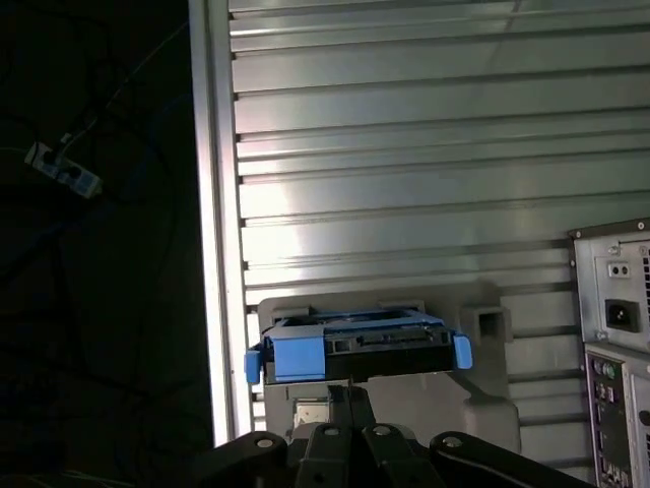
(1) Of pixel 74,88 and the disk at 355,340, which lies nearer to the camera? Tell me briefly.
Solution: Going with the disk at 355,340.
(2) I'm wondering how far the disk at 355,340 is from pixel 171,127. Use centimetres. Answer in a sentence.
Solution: My estimate is 118.2 centimeters.
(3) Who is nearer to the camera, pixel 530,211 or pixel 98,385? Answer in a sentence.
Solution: Pretty sure it's pixel 530,211.
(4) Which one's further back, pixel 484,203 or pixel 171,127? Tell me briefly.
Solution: Looks like pixel 171,127.
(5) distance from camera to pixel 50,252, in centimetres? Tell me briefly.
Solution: 117.1 centimeters from the camera.
